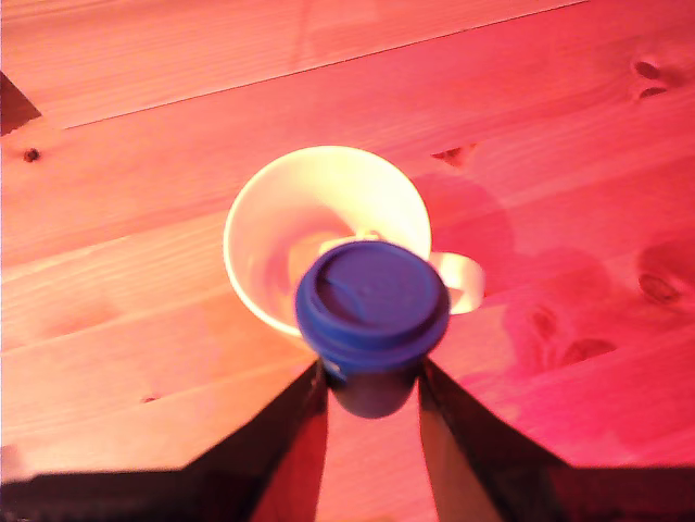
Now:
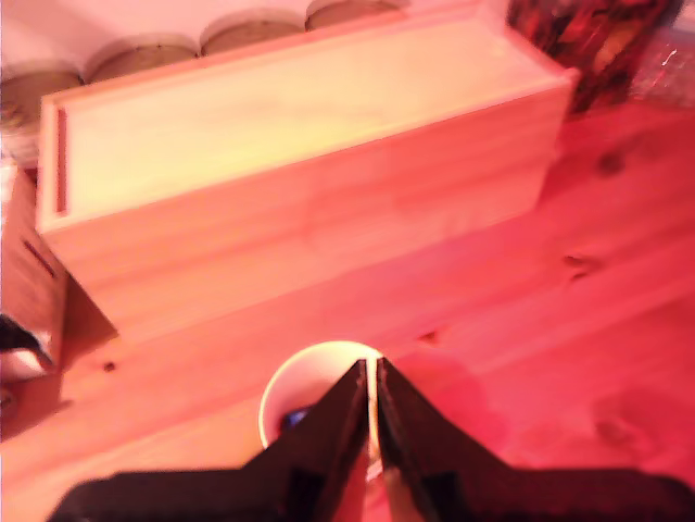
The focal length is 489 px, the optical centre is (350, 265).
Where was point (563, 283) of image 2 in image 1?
[631, 98]
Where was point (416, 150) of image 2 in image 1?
out of view
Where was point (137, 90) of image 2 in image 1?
out of view
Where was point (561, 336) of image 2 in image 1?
[619, 167]
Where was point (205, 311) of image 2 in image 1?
[157, 92]
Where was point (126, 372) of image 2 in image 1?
[55, 163]
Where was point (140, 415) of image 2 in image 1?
[75, 221]
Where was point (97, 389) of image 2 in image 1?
[17, 184]
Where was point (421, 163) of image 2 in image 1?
out of view
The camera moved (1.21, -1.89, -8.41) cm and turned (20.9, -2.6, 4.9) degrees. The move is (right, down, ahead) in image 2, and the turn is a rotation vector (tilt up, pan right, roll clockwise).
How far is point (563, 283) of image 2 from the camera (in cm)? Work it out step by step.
Match in image 1: (631, 98)
Lens distortion: small
With the camera's turn undone = (631, 98) rotated by (-20.9, 2.6, -4.9) degrees = (635, 257)
Disparity in x = 635 − 563 = 72 px
Pixels from centre = 635 − 350 = 285 px
Depth = (focal length × move right − pixels from centre × move ahead) ÷ disparity = (489 × 1.21 − 285 × (-8.41)) ÷ 72 = (591.69 − (-2396.85)) ÷ 72 = 2988.54 ÷ 72 = 41.5 cm
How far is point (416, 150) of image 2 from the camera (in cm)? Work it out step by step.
Match in image 1: out of view, so can't triangulate
Depth ≈ 35.6 cm
